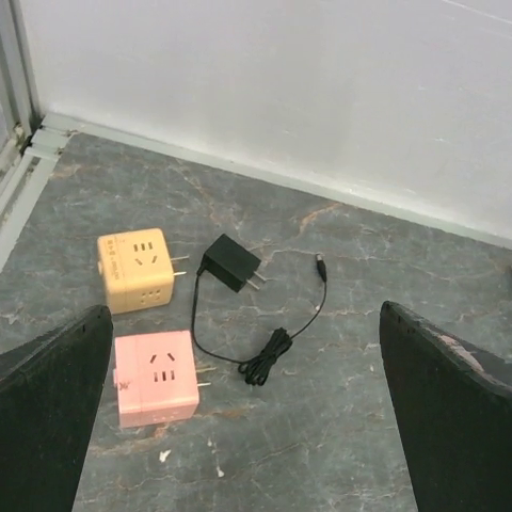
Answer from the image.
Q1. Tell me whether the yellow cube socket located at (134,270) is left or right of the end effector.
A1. left

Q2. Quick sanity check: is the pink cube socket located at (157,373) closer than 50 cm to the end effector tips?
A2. Yes

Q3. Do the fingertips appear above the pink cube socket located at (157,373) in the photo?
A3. Yes

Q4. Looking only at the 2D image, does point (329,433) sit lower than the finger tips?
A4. Yes

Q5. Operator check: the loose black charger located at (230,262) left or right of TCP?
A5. left

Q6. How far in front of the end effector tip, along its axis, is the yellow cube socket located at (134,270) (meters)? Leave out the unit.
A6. 0.159

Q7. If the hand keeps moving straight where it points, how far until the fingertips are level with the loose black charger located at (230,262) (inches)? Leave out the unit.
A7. 7.9

